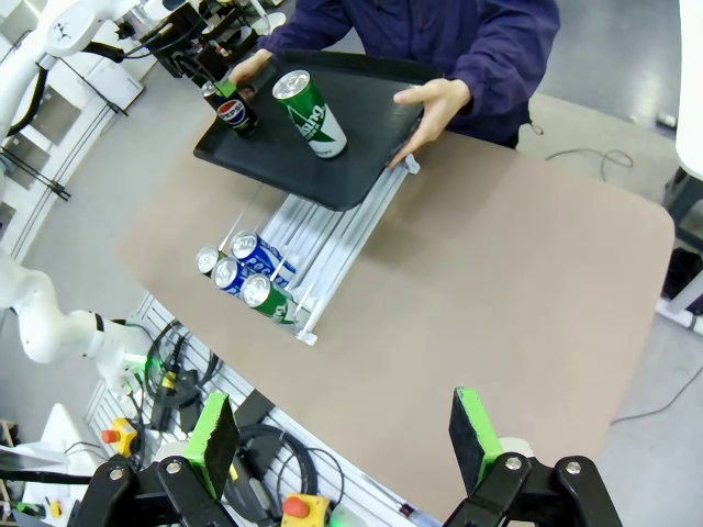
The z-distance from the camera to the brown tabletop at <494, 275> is 59.2 centimeters.
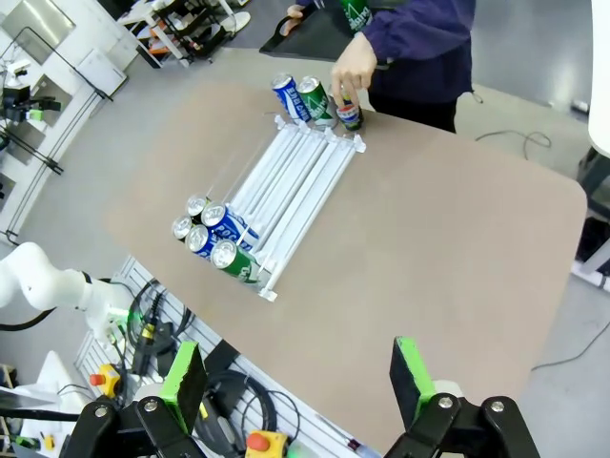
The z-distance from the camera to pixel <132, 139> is 285.2 centimeters.
